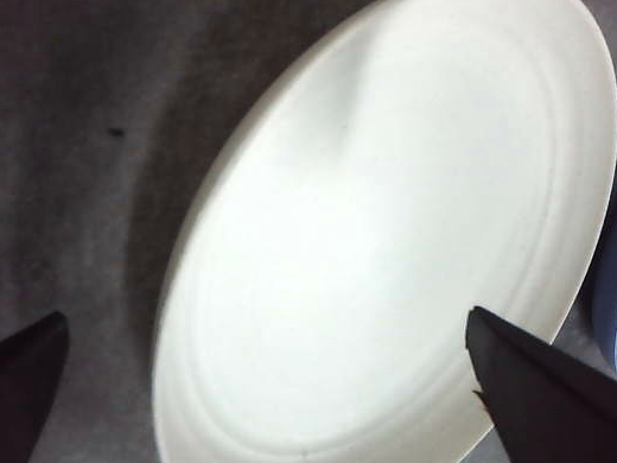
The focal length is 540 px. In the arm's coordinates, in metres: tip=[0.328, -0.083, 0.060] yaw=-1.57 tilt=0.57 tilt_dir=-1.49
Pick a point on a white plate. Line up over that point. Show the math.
White plate: at (418, 176)
Where the gripper would land: (208, 270)
Offset right in the image ≈ 0.083 m
Offset up in the image ≈ 0.014 m
Image right, in the arm's axes = (cos(yaw), sin(yaw)) = (cos(-1.57), sin(-1.57)) = (0.001, -1.000)
Image up, in the arm's axes = (-sin(yaw), cos(yaw)) = (1.000, 0.001)
Move = offset right * image right + offset up * image up = 0.083 * (0.001, -1.000) + 0.014 * (1.000, 0.001) = (0.014, -0.083) m
New position = tip + move = (0.328, -0.083) + (0.014, -0.083) = (0.342, -0.166) m
Length of the move = sqrt(0.014^2 + (-0.083)^2) = 0.084 m
Lined up before moving (within 0.02 m)? 0.084 >= 0.02, so no
